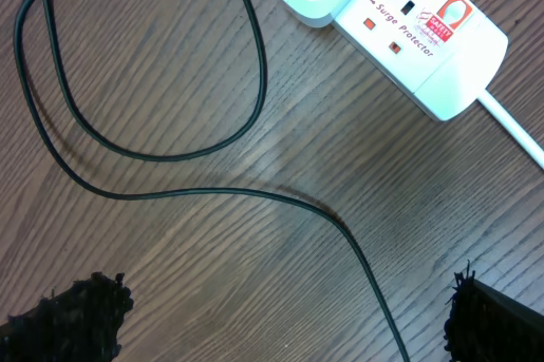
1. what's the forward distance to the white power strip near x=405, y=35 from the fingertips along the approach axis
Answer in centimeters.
16.1
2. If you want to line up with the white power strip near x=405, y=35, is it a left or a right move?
right
